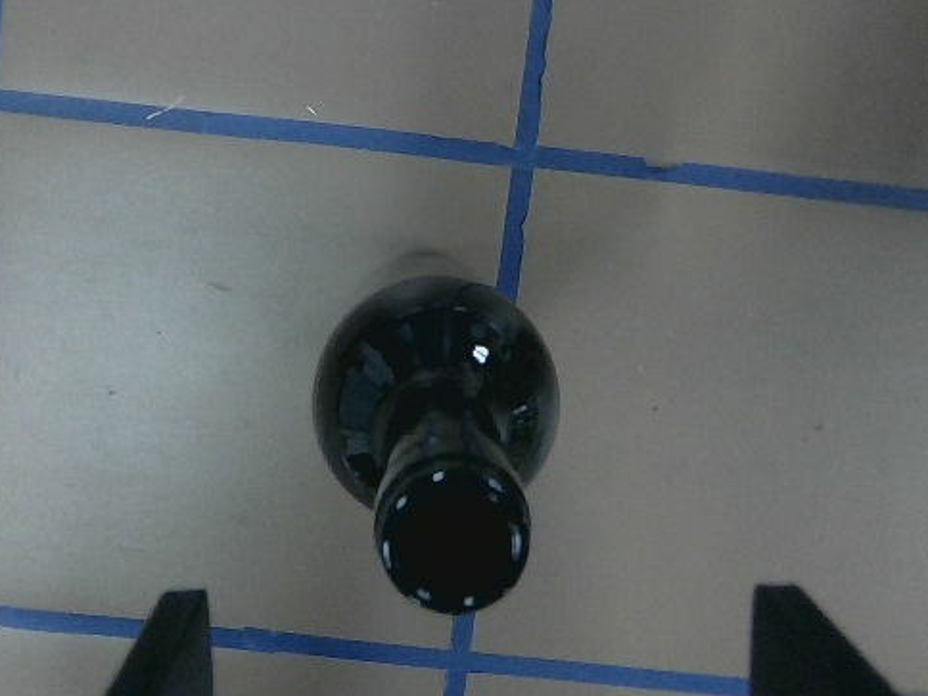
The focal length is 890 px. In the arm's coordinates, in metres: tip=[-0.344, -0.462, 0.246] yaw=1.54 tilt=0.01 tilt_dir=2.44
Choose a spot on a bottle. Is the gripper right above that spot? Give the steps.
Bottle: at (436, 386)
Going straight down, the gripper lands at: (474, 607)
Offset right in the image: about -0.004 m
Offset up in the image: about 0.028 m
Image right, in the arm's axes = (cos(yaw), sin(yaw)) = (cos(1.54), sin(1.54)) = (0.031, 1.000)
Image up, in the arm's axes = (-sin(yaw), cos(yaw)) = (-1.000, 0.031)
Move = offset right * image right + offset up * image up = -0.004 * (0.031, 1.000) + 0.028 * (-1.000, 0.031) = (-0.028, -0.003) m
New position = tip + move = (-0.344, -0.462) + (-0.028, -0.003) = (-0.372, -0.465) m
Distance to move = sqrt((-0.028)^2 + (-0.003)^2) = 0.028 m
Lined up (within 0.02 m)? 0.028 >= 0.02, so no
